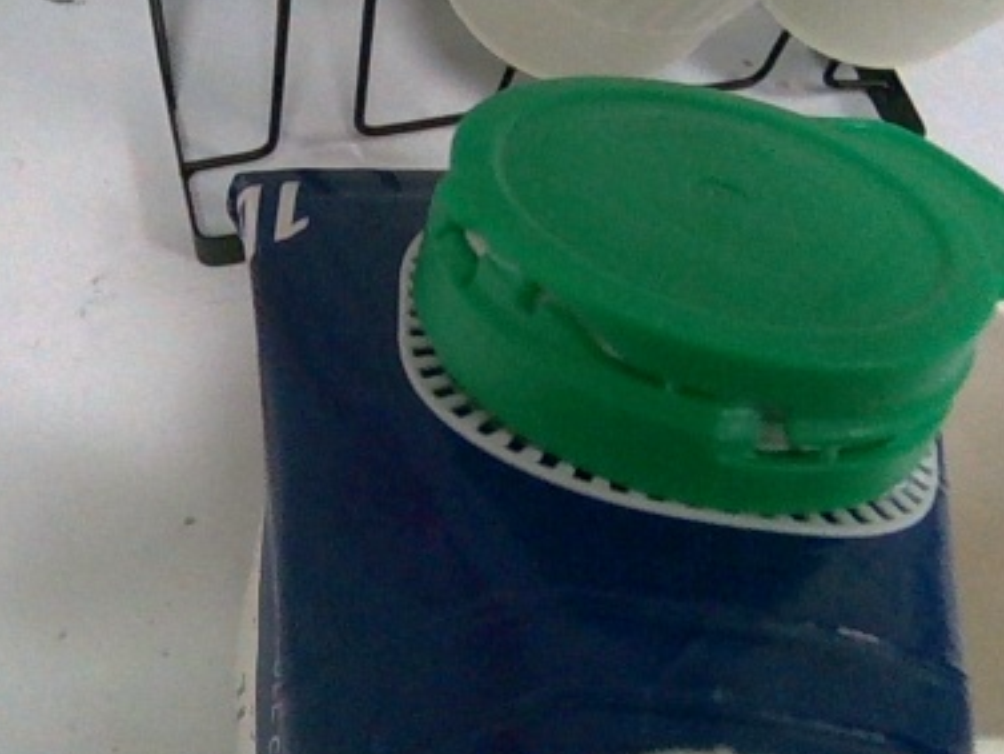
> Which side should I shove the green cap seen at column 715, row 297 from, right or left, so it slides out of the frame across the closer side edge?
left
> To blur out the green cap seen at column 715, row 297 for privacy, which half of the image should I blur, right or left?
right
